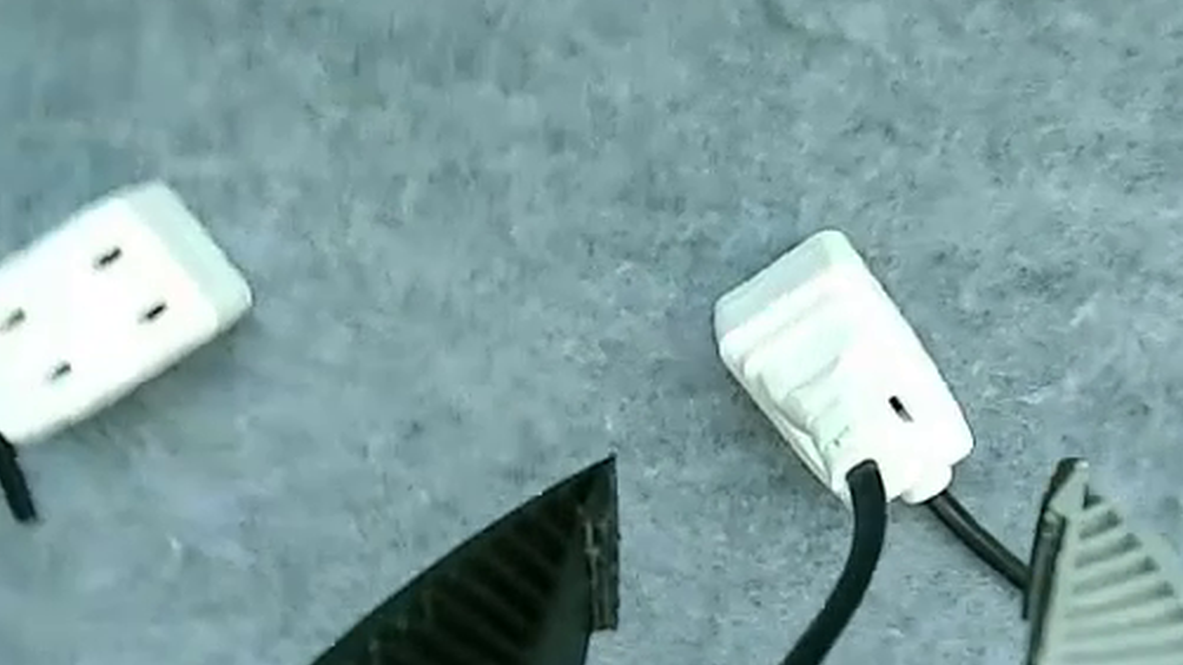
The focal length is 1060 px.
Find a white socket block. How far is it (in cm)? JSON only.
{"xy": [847, 369], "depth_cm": 19.0}
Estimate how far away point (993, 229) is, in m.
0.204
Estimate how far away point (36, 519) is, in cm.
22.4
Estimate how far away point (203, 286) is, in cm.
19.0
